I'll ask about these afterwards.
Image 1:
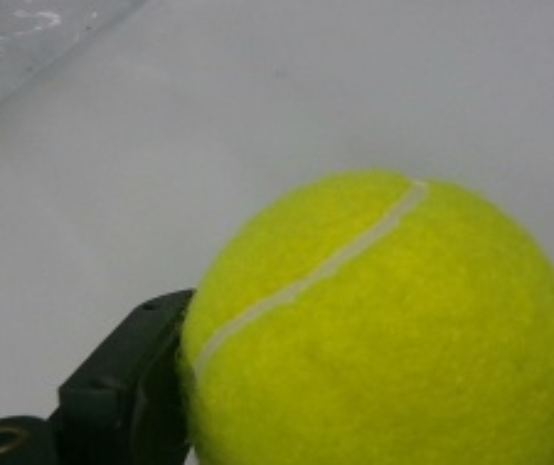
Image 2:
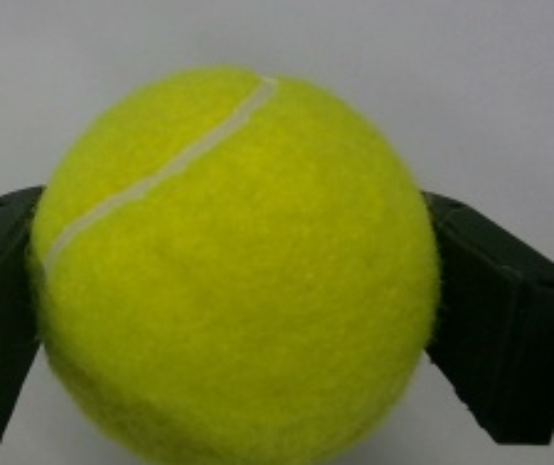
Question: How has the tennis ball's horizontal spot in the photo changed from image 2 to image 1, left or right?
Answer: right

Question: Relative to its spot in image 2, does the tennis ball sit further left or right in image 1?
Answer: right

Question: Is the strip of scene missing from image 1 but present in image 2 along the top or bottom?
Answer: bottom

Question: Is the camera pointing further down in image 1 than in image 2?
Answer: no

